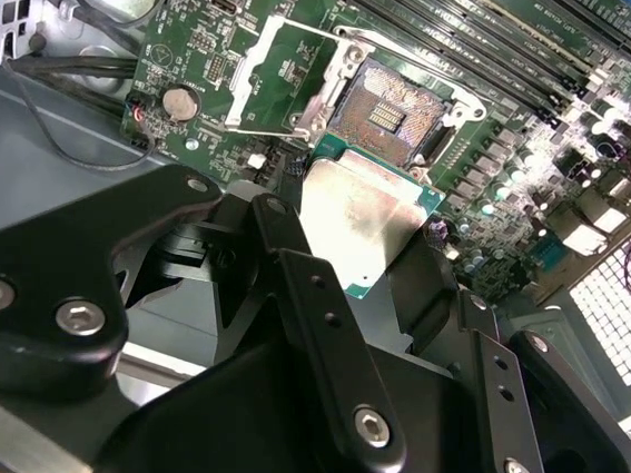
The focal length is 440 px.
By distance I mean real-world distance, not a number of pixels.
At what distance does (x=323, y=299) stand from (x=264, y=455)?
0.031m

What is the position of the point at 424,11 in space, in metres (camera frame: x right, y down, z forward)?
(0.057, -0.118, 0.228)

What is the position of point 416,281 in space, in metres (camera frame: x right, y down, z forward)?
(0.033, 0.015, 0.144)

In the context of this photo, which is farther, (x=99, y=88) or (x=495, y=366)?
(x=99, y=88)

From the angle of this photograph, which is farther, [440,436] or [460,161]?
[460,161]

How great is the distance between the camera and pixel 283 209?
4.75 inches

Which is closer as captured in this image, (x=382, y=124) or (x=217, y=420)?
(x=217, y=420)

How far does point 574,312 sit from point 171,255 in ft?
0.890

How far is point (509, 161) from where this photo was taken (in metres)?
0.280

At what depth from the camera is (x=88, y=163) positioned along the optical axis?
24.6cm

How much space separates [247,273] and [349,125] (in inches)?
7.07

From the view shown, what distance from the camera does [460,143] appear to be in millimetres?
273

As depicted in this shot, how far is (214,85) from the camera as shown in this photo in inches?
10.21

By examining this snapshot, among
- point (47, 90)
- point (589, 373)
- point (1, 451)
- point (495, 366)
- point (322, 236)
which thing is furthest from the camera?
point (47, 90)

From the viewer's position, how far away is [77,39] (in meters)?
0.264

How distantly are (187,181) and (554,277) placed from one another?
28.5 cm

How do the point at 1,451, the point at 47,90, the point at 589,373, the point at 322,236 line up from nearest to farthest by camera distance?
the point at 1,451 → the point at 322,236 → the point at 589,373 → the point at 47,90

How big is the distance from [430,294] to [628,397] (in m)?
0.174

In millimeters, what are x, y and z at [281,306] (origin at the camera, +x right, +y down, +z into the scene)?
(-7, 14, 87)

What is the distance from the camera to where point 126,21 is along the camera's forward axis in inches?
10.04

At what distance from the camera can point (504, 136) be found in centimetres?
26.3

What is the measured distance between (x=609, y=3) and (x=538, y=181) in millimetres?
106

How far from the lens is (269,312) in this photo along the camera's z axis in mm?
93
